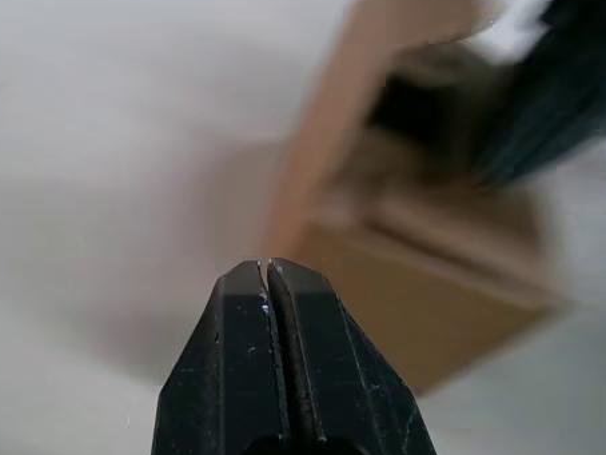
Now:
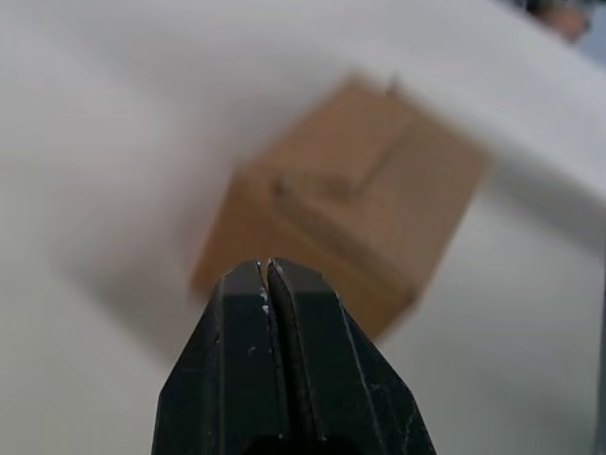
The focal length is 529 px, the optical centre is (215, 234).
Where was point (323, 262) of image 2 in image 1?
[418, 269]
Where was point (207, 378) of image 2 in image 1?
on the gripper
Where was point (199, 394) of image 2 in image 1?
on the gripper
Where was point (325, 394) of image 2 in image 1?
on the gripper
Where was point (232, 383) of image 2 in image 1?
on the gripper
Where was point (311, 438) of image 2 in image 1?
on the gripper
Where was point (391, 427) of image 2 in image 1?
on the gripper
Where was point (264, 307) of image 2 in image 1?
on the gripper
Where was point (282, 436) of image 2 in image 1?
on the gripper
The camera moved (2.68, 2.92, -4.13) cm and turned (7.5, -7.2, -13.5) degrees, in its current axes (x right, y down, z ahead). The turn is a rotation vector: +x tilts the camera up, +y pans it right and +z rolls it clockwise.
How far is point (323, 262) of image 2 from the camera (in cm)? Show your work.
Same point in image 1: (418, 269)
Lens distortion: small
Without the rotation = (418, 269) rotated by (-7.5, 7.2, 13.5) degrees = (480, 402)
Parallax in x = 480 - 323 = 157 px
Pixels from centre = 480 - 215 = 265 px
Depth = (focal length * move right - pixels from centre * move ahead) / parallax = (529 * 2.68 - 265 * (-4.13)) / 157 = (1417.72 - (-1094.45)) / 157 = 2512.17 / 157 = 16.0 cm
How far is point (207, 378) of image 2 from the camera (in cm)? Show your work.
Same point in image 1: it moves with the camera, so can't triangulate
Estimated depth ~ 6.4 cm
